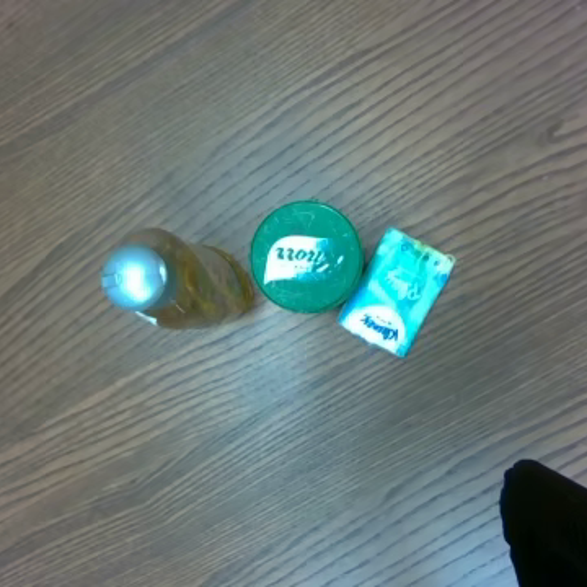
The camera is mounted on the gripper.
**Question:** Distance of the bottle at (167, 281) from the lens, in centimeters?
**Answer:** 23.7 cm

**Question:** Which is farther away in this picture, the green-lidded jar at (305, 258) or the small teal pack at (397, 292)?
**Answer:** the small teal pack

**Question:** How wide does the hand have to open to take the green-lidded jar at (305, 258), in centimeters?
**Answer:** 6.4 cm

